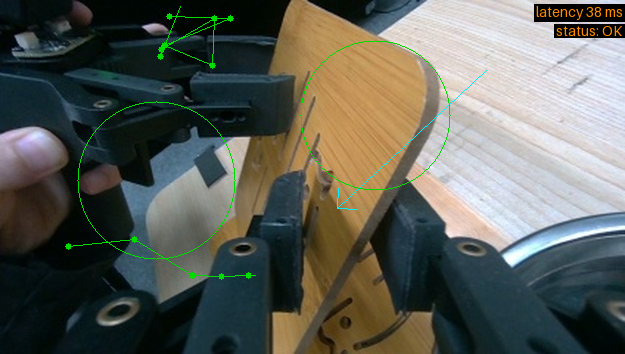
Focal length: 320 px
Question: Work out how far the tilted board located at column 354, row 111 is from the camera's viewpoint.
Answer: Around 8.3 cm

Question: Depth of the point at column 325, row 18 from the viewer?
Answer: Around 12.3 cm

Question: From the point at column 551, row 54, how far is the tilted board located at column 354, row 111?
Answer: Around 20.8 cm

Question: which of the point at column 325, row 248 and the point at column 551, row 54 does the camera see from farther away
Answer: The point at column 551, row 54

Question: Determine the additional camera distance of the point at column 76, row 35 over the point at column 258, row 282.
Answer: Around 8.9 cm

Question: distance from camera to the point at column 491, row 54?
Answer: Around 23.4 cm

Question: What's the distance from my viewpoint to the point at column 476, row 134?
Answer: Around 19.8 cm

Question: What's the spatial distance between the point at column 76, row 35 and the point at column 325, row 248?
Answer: Around 14.9 cm

